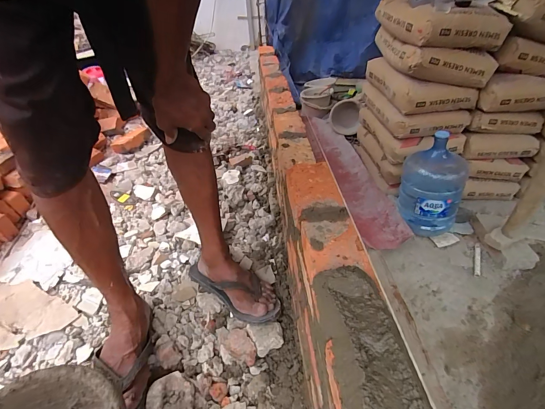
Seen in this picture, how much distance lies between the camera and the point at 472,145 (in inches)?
59.52

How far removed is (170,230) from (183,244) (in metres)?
0.08

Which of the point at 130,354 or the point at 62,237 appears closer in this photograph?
the point at 62,237

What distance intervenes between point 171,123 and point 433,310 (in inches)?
46.90

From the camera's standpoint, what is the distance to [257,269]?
798 mm

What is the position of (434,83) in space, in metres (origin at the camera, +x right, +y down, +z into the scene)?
(0.695, -0.518, 1.273)

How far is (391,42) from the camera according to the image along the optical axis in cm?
144.8

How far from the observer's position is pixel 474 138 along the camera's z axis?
1.50m

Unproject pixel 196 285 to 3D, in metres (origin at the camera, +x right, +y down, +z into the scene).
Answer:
(-0.193, 0.205, 0.770)

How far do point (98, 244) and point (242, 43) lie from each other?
2508 millimetres

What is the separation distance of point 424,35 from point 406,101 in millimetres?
270

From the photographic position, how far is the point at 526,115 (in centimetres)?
141.0

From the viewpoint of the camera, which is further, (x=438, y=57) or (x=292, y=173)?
(x=438, y=57)

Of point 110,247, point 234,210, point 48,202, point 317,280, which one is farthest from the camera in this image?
point 234,210

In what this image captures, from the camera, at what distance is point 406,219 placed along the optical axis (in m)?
1.51

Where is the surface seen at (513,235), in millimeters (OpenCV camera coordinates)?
(1002, 129, 1246)

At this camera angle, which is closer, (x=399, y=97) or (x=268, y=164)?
(x=268, y=164)

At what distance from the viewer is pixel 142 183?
3.564ft

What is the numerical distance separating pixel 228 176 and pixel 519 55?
1.29 m

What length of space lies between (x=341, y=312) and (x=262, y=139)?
44.17 inches

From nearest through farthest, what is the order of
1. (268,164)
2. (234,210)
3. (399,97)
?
(234,210) < (268,164) < (399,97)

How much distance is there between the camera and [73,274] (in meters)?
0.78

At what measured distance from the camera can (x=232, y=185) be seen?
105.9cm
